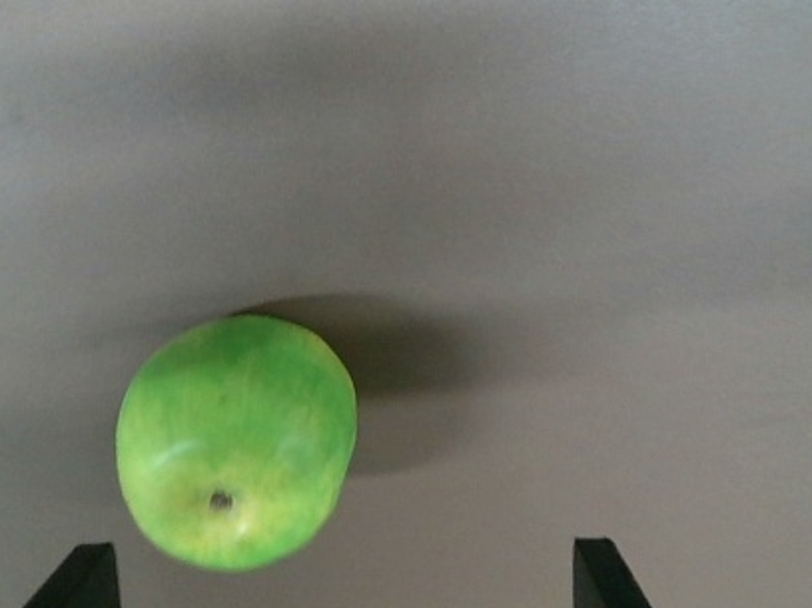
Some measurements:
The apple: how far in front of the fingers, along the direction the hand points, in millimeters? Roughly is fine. Around 69 millimeters to go.
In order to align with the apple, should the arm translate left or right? Should be left.
